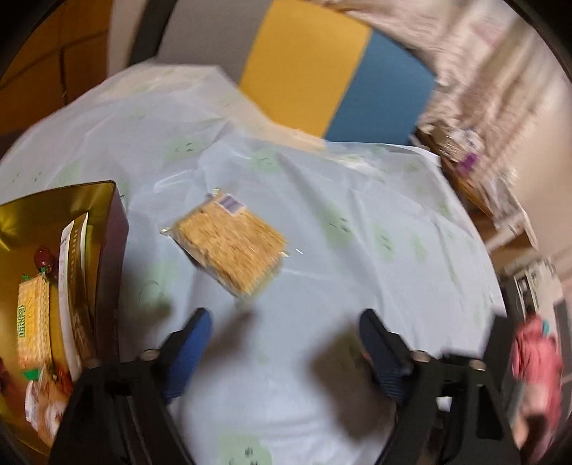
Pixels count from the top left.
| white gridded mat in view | N |
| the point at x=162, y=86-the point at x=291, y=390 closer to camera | The point at x=291, y=390 |
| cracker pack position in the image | x=228, y=246 |
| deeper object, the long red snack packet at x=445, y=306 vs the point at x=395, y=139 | Long red snack packet not found |
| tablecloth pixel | x=357, y=222 |
